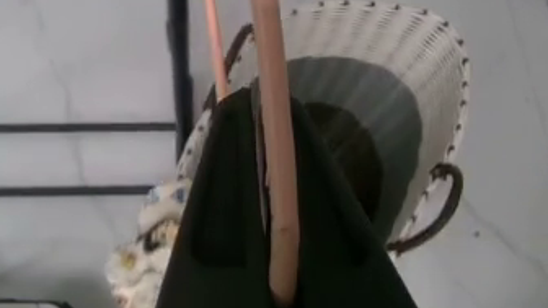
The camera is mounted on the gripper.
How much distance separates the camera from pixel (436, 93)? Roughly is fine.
33 in.

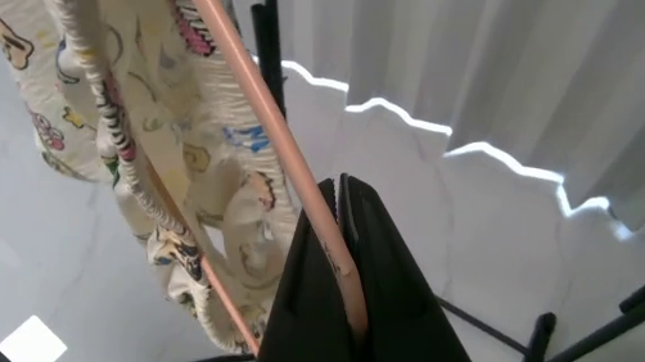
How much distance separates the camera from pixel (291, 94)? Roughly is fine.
66 in.

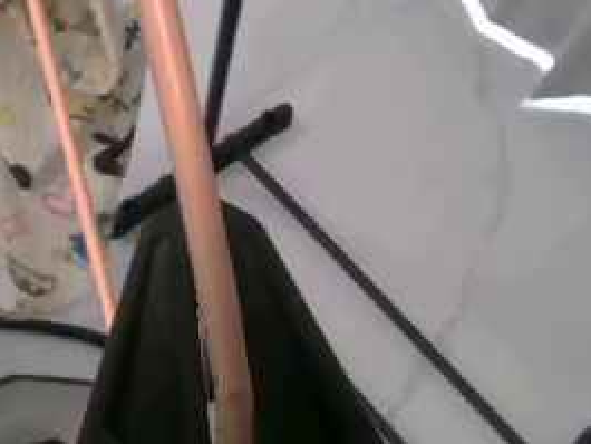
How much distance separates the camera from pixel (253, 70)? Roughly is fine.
54 in.

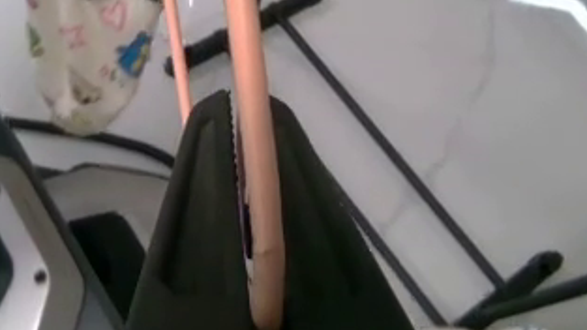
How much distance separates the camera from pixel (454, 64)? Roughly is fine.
54 in.

